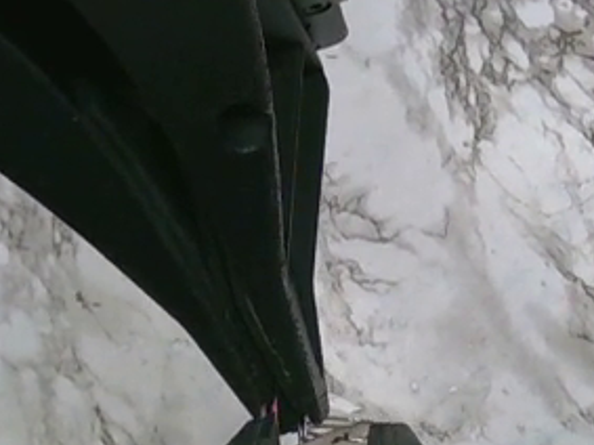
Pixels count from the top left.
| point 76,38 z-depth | 4.7 inches |
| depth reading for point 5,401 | 15.1 inches |
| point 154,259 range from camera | 5.7 inches |
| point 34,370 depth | 15.4 inches |
